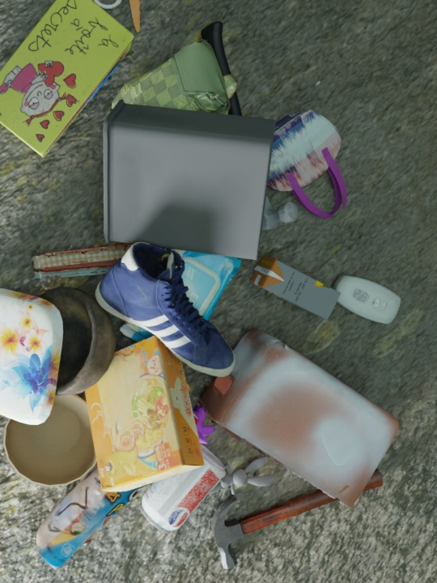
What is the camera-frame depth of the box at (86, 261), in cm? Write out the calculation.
Edge pixels: (32, 261), (126, 249)
True size across the line of sight ≈ 14.6 cm
Size in pixels = √((126 - 32)² + (261 - 249)²) = 95 px
Focal length ≈ 740 px
Depth = focal length · true size / size in pixels = 740 · 14.6 / 95 = 113.7 cm
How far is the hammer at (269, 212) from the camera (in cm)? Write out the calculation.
Edge pixels: (216, 22), (281, 224)
True size across the line of sight ≈ 32.1 cm
Size in pixels = √((281 - 216)² + (224 - 22)²) = 212 px
Depth = focal length · true size / size in pixels = 740 · 32.1 / 212 = 112.0 cm
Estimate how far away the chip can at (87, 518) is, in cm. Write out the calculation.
Edge pixels: (53, 567), (134, 489)
True size across the line of sight ≈ 17.7 cm
Size in pixels = √((134 - 53)² + (567 - 489)²) = 112 px
Depth = focal length · true size / size in pixels = 740 · 17.7 / 112 = 116.9 cm
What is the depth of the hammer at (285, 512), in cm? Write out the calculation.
Edge pixels: (220, 560), (380, 472)
True size across the line of sight ≈ 30.6 cm
Size in pixels = √((380 - 220)² + (560 - 472)²) = 183 px
Depth = focal length · true size / size in pixels = 740 · 30.6 / 183 = 123.7 cm
